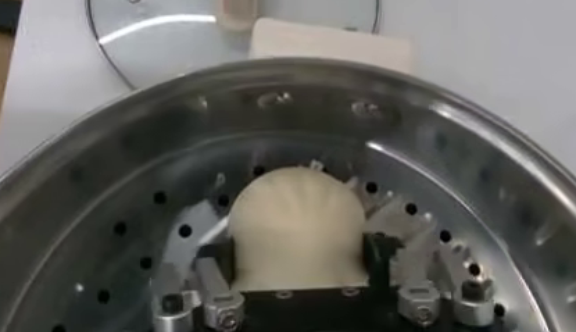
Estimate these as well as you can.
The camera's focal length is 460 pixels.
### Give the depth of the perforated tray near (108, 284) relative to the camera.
It's 235 mm away.

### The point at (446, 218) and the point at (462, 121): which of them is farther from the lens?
The farther one is the point at (446, 218).

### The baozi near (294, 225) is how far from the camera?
It's roughly 217 mm from the lens.

